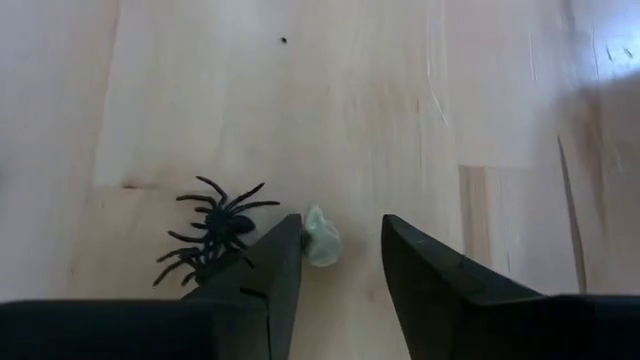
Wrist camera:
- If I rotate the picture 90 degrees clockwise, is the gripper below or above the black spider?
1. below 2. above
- 1
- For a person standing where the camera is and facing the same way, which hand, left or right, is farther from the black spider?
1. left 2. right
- 2
